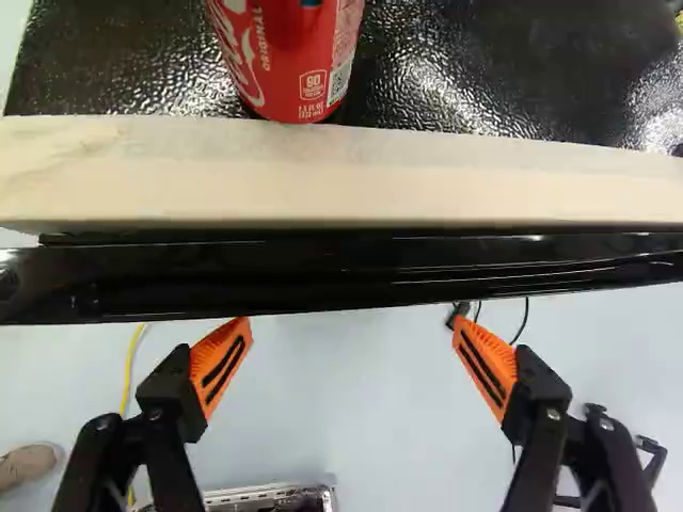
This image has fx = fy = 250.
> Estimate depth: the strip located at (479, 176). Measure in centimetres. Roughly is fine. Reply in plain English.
The camera is 15 centimeters from the strip located at (479, 176).
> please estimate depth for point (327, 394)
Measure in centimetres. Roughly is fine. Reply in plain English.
Around 87 centimeters.
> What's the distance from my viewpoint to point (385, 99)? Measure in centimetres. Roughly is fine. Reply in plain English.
I'd estimate 16 centimeters.
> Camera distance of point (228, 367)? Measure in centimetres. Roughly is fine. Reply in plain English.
Roughly 15 centimeters.
